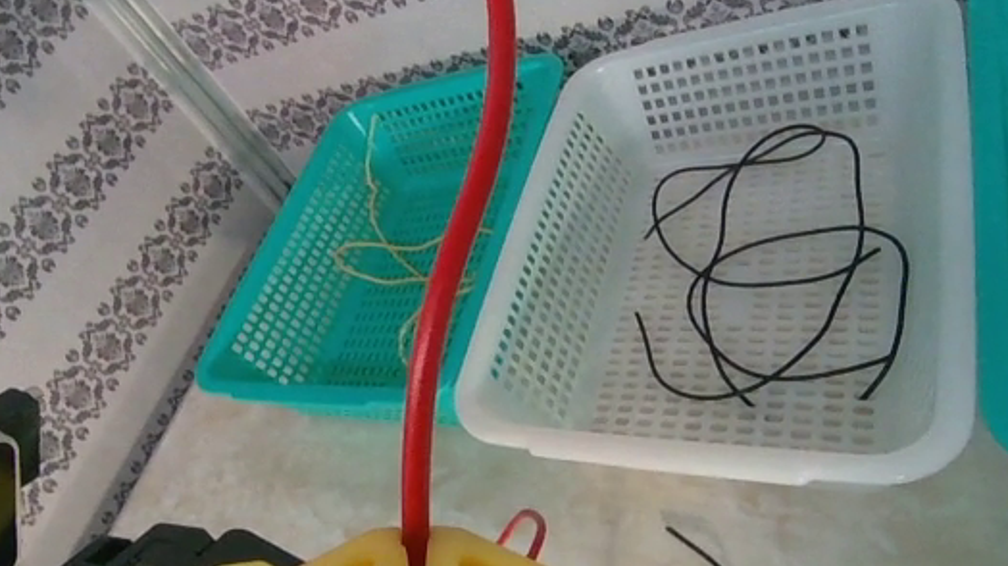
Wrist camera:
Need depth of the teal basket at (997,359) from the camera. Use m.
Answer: 0.326
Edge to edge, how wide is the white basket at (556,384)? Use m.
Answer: 0.266
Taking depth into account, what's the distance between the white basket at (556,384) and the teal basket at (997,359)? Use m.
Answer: 0.256
